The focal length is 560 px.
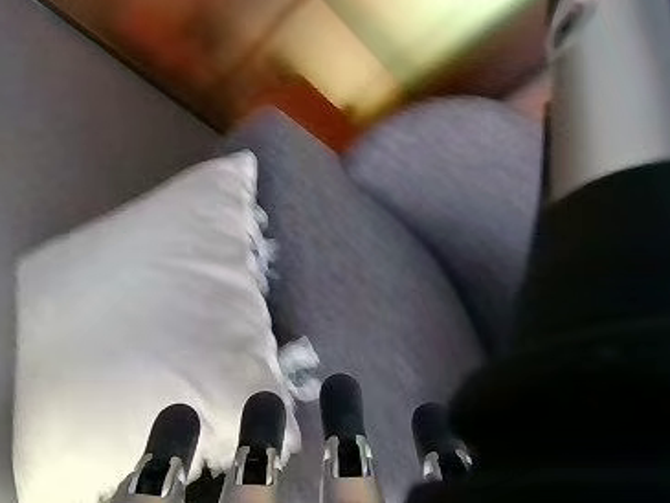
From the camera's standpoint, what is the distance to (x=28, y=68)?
3.585 feet

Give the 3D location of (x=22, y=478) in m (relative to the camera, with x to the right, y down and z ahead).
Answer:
(-0.394, 0.287, 0.679)

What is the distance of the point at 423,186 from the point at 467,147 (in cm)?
10.5

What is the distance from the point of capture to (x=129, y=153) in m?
1.213

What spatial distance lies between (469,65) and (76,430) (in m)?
1.392

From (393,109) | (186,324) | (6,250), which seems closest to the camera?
(186,324)

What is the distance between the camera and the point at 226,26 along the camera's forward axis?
1392 millimetres

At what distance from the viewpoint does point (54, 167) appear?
101.6 cm

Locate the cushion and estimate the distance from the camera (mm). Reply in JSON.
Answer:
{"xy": [142, 346], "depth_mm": 619}

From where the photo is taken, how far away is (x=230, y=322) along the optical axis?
0.629m

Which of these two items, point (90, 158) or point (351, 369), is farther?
point (90, 158)

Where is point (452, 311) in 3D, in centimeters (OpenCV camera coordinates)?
(22.8, 11.7, 110.1)

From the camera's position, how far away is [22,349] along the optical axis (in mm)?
731

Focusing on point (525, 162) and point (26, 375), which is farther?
point (525, 162)

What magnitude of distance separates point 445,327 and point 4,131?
85.9 cm

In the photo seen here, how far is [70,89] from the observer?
116.4cm

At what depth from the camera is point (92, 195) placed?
1059mm

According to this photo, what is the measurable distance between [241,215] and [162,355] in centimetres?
22.4
